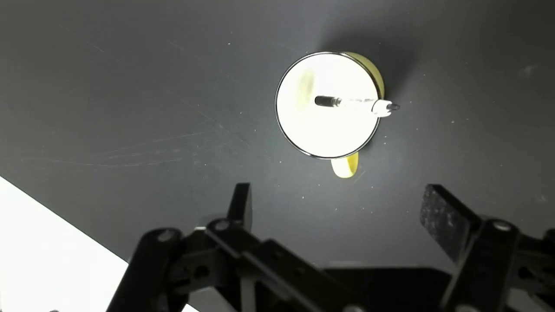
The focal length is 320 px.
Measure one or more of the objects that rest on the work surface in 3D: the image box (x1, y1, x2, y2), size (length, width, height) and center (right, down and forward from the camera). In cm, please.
1. yellow enamel mug: [275, 52, 385, 178], [11.0, 9.5, 9.4], [5.9, -5.5, 32.7] cm

